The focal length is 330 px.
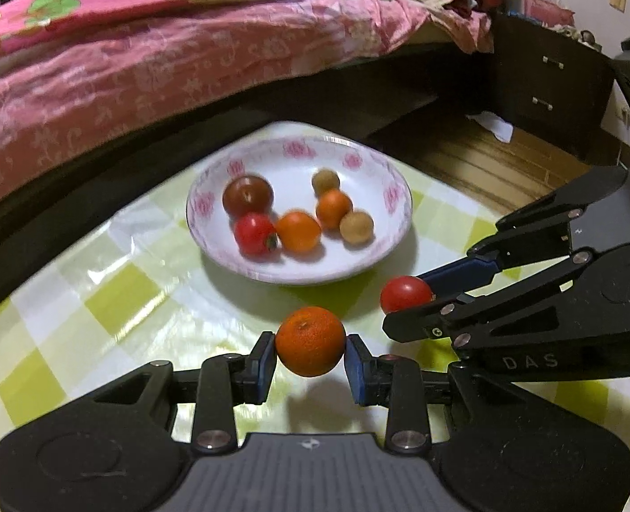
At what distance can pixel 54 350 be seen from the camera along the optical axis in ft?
0.602

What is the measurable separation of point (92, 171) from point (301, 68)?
11.36 inches

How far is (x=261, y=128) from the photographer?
383 millimetres

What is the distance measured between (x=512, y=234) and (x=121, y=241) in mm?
288

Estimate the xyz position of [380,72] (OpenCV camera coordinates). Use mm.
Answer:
(123, -341, 542)

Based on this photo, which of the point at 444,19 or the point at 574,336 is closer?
the point at 574,336

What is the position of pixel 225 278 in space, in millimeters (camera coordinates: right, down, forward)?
(-67, 17, 244)

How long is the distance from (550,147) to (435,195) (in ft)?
4.053

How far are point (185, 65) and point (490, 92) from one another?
1336 millimetres

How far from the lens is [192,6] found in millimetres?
273

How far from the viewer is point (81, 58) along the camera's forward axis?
0.203 meters

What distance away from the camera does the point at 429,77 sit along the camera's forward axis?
725mm

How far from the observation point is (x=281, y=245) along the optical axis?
257mm

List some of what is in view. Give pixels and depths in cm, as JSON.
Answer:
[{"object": "pink quilt", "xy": [129, 65], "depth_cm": 23.4}, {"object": "white flowered plate", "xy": [379, 248], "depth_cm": 22.9}, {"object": "wooden floor", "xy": [486, 159], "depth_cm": 93.5}, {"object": "dark drawer cabinet", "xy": [549, 88], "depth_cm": 96.5}, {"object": "green-and-white checked plastic cloth", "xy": [129, 297], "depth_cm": 22.5}]

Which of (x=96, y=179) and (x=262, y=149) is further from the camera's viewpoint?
(x=262, y=149)

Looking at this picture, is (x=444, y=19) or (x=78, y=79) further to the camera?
(x=444, y=19)

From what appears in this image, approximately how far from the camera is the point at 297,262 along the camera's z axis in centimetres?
24.7

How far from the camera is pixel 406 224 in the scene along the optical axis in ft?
0.772
